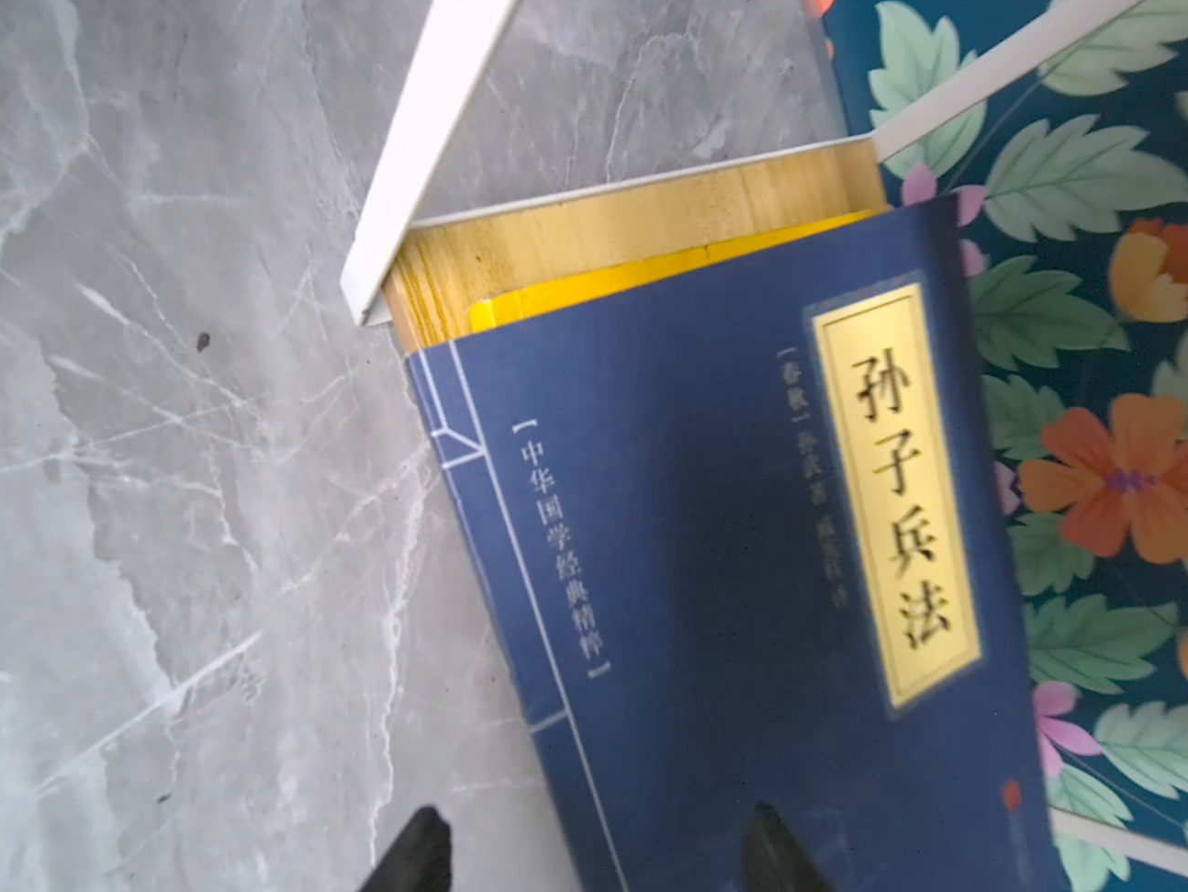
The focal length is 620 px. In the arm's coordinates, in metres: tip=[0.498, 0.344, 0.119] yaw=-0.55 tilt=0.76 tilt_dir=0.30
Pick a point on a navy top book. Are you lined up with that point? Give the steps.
Navy top book: at (711, 443)
Where the gripper would land if lowered straight down: (398, 696)
Gap right in the image: about 0.040 m
Gap up in the image: about 0.061 m
Image right, in the arm's axes = (cos(yaw), sin(yaw)) = (cos(-0.55), sin(-0.55)) = (0.853, -0.523)
Image up, in the arm's axes = (-sin(yaw), cos(yaw)) = (0.523, 0.853)
Move = gap right * image right + gap up * image up = 0.040 * (0.853, -0.523) + 0.061 * (0.523, 0.853) = (0.066, 0.031) m
Target = tip + move = (0.498, 0.344) + (0.066, 0.031) = (0.564, 0.375) m
Length of the move = sqrt(0.066^2 + 0.031^2) = 0.073 m
Lined up (within 0.02 m)? 0.073 >= 0.02, so no
